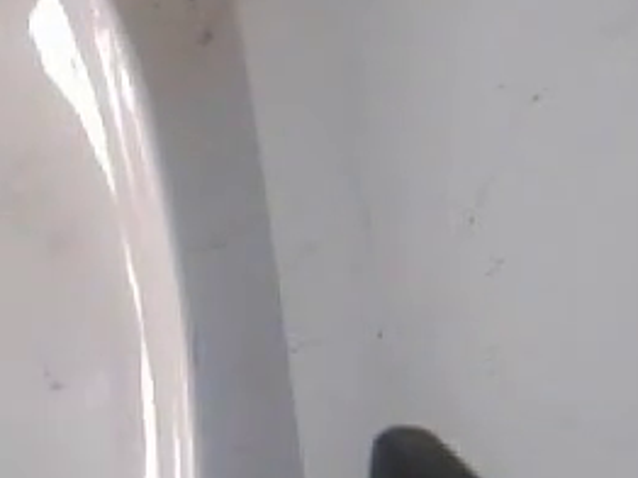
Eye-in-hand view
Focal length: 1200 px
(1) Work out which of point x=8, y=164 and point x=595, y=149 is closer to the camera.
Solution: point x=595, y=149
(2) In this picture, how far from the camera is point x=441, y=245?
Solution: 25.4 cm
(3) Could you estimate how far point x=592, y=15 is from the camera?
Solution: 25.9 cm
(4) Q: distance between point x=125, y=464 and point x=213, y=208?
Solution: 6.1 cm
(5) What's the depth to point x=125, y=464?
Solution: 26.1 cm
(6) Work out how far point x=191, y=449 is from the camera's viewpoint.
Solution: 25.7 cm
(7) Tell me the distance between point x=592, y=15 and point x=441, y=245.
Solution: 5.6 cm
